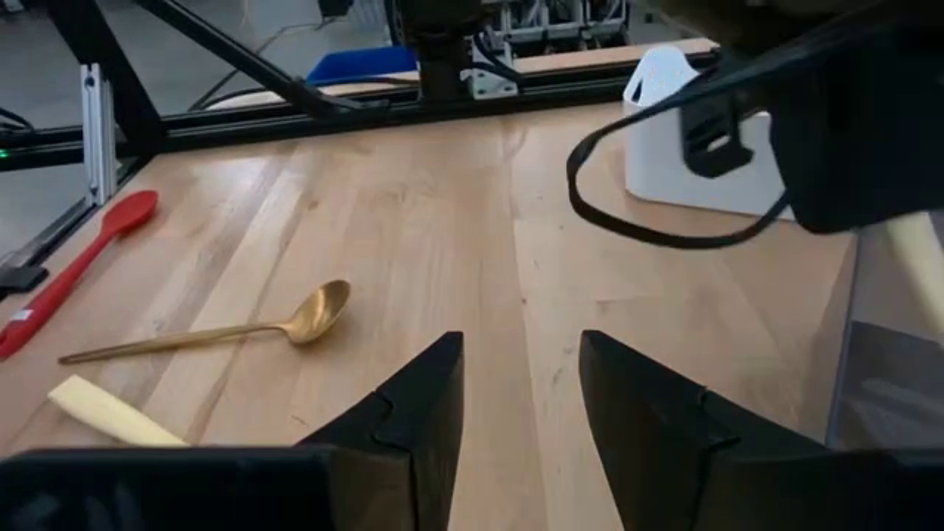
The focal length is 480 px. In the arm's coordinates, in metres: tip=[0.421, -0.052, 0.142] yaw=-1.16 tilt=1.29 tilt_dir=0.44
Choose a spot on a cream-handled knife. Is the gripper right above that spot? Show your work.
Cream-handled knife: pixel (77, 396)
Spot straight below the gripper: below the picture
Gap right in the picture ≈ -0.259 m
Gap up in the picture ≈ 0.103 m
Picture right, in the arm's axes = (cos(yaw), sin(yaw)) = (cos(-1.16), sin(-1.16)) = (0.399, -0.917)
Picture up, in the arm's axes = (-sin(yaw), cos(yaw)) = (0.917, 0.399)
Move = gap right × picture right + gap up × picture up = -0.259 × (0.399, -0.917) + 0.103 × (0.917, 0.399) = (-0.009, 0.279) m
Target = tip + move = (0.421, -0.052) + (-0.009, 0.279) = (0.412, 0.227) m
Length of the move = √((-0.009)² + 0.279²) = 0.279 m
Lined up (within 0.02 m)? 0.279 ≥ 0.02, so no
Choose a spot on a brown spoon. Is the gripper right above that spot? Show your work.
Brown spoon: pixel (316, 316)
Spot straight below the gripper: below the picture
Gap right in the picture ≈ -0.123 m
Gap up in the picture ≈ 0.148 m
Picture right, in the arm's axes = (cos(yaw), sin(yaw)) = (cos(-1.16), sin(-1.16)) = (0.399, -0.917)
Picture up, in the arm's axes = (-sin(yaw), cos(yaw)) = (0.917, 0.399)
Move = gap right × picture right + gap up × picture up = -0.123 × (0.399, -0.917) + 0.148 × (0.917, 0.399) = (0.087, 0.172) m
Target = tip + move = (0.421, -0.052) + (0.087, 0.172) = (0.508, 0.120) m
Length of the move = √(0.087² + 0.172²) = 0.193 m
Lined up (within 0.02 m)? 0.193 ≥ 0.02, so no
